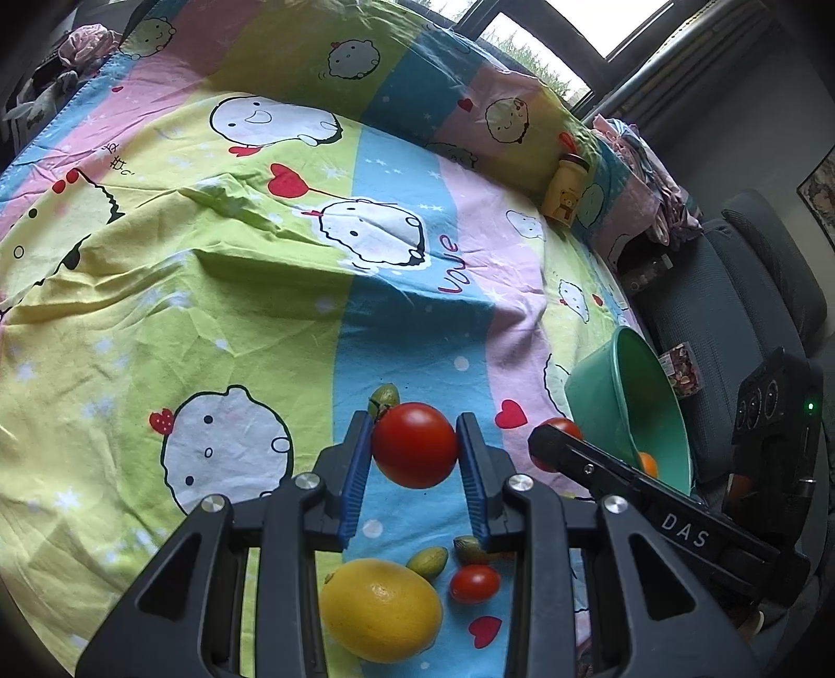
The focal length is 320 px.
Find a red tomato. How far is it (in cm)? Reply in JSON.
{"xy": [413, 441], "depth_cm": 10.2}
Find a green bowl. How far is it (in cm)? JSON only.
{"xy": [619, 391], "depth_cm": 19.3}
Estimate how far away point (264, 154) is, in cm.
21.7
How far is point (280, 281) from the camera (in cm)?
16.8
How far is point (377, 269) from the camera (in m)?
0.206
